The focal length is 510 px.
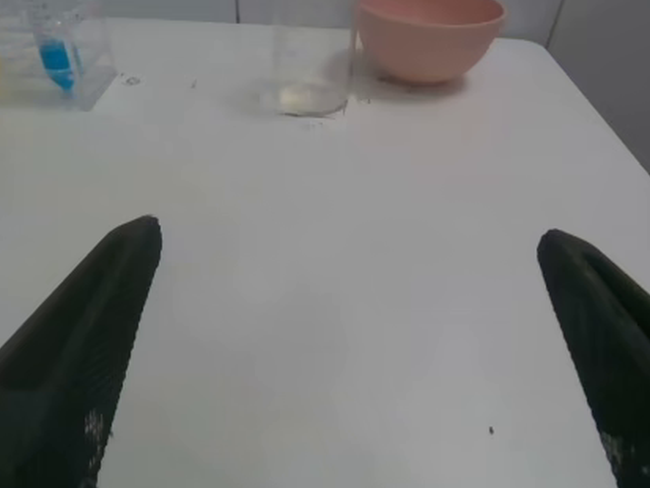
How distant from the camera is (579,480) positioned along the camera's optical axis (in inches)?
8.97

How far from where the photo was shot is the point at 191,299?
29.5cm

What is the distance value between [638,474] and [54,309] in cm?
10.1

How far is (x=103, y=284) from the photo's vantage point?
92mm

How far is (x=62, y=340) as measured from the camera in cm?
8.0

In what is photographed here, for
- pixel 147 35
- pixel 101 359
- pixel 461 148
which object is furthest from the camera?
pixel 147 35

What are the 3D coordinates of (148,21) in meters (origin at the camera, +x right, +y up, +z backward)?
(-0.225, 0.283, -0.648)

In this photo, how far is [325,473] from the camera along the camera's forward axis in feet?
0.73

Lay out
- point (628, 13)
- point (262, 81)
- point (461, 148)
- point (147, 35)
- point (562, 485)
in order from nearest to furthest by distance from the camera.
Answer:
point (562, 485) → point (461, 148) → point (262, 81) → point (147, 35) → point (628, 13)

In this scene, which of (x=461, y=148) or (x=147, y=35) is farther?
(x=147, y=35)

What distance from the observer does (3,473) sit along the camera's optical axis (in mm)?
59

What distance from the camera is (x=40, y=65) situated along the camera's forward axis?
45.9 centimetres

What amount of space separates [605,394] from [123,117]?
45.4 centimetres

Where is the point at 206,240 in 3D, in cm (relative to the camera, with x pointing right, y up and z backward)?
(-7.9, 0.2, -33.7)

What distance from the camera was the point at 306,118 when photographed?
1.548ft

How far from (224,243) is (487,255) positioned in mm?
174

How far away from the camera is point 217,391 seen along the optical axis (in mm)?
250

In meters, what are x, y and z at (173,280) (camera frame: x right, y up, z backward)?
(-0.092, -0.023, -0.306)

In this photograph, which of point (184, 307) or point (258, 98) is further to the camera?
point (258, 98)

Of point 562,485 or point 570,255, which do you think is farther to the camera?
point 562,485

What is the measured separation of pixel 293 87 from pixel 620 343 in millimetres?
423

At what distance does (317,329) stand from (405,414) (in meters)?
0.07

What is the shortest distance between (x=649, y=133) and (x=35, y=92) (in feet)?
2.64
